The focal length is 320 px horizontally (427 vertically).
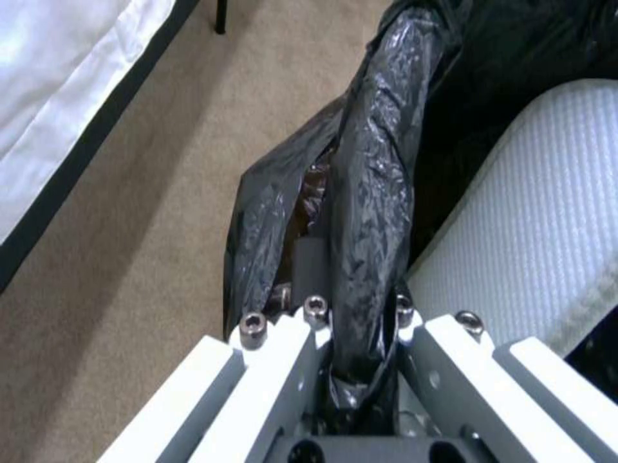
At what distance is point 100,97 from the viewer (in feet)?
0.88

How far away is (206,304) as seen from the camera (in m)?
0.55

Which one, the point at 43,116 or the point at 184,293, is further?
the point at 184,293

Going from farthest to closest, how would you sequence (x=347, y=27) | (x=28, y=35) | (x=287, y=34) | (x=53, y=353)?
(x=347, y=27) > (x=287, y=34) > (x=53, y=353) > (x=28, y=35)

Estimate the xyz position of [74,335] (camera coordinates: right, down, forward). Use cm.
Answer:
(-34.3, 11.7, 46.1)

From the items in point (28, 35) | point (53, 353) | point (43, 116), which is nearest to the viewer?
point (28, 35)

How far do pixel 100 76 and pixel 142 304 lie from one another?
0.32 meters

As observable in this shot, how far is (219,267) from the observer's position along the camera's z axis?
0.58m

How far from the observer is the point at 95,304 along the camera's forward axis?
48.5 cm

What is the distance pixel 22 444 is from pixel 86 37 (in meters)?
0.41

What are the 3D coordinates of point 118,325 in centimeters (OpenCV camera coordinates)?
(-29.3, 11.1, 48.6)

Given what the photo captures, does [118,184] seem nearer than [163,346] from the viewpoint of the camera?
No

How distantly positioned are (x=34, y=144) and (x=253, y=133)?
1.745 ft

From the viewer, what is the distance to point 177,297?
0.53 metres

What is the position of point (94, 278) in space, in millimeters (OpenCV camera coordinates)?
(-338, 58, 499)

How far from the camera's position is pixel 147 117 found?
25.40 inches

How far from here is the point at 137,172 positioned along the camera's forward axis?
59.3 centimetres

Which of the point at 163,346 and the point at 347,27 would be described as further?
the point at 347,27

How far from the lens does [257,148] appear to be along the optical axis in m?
0.72

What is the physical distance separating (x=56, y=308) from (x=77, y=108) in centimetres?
33.2

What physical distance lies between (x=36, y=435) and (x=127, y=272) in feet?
0.63

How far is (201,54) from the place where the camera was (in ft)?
2.50

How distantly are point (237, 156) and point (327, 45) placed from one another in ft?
1.51
